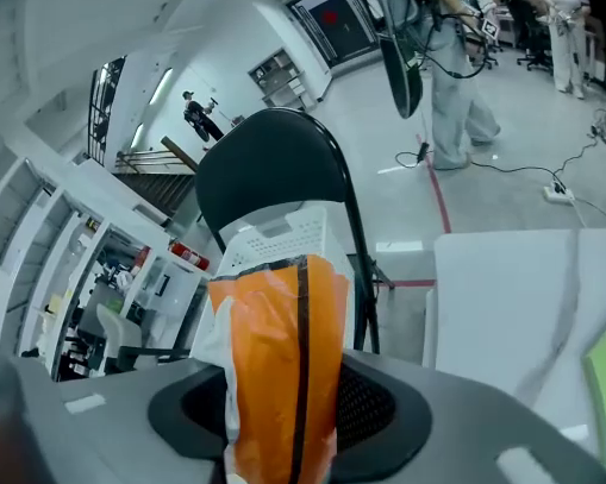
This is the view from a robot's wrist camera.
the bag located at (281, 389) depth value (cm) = 6.4
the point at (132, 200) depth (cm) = 252.9
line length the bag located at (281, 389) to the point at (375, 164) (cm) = 148.8
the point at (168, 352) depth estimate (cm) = 72.4
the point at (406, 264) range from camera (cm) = 77.4
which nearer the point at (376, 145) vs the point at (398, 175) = point at (398, 175)
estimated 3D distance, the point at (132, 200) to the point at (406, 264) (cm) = 414.9
